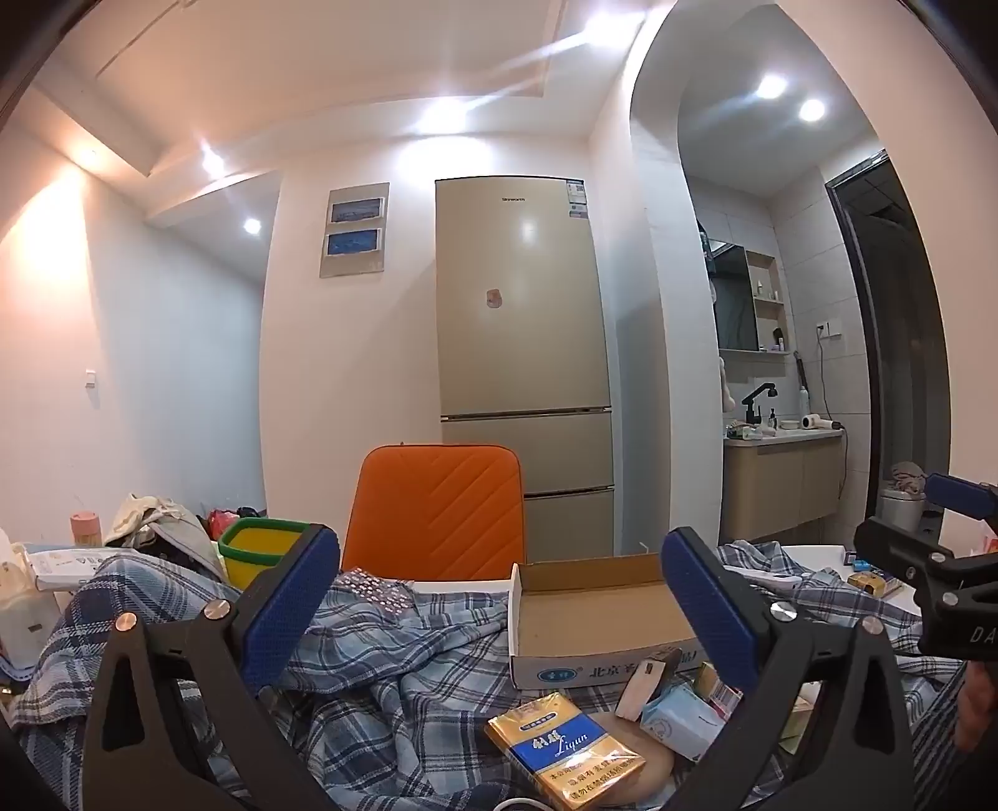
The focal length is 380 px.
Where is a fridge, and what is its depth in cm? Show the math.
Position in the image: (521, 339)
Opposite edges: (439, 372), (606, 364)
Apparent span = √((606 - 439)² + (372 - 364)²) = 167 px
True span ≈ 51.2 cm
Distance from the camera = focal length · true span / apparent span = 380 · 51.2 / 167 = 116.5 cm
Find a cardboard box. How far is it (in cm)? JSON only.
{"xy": [584, 621], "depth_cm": 35.9}
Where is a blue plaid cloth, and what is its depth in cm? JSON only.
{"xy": [382, 699], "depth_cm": 21.8}
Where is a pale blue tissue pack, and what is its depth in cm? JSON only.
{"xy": [677, 719], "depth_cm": 15.7}
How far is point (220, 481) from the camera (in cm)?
266.0
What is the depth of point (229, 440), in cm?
281.8
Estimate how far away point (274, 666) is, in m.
0.06
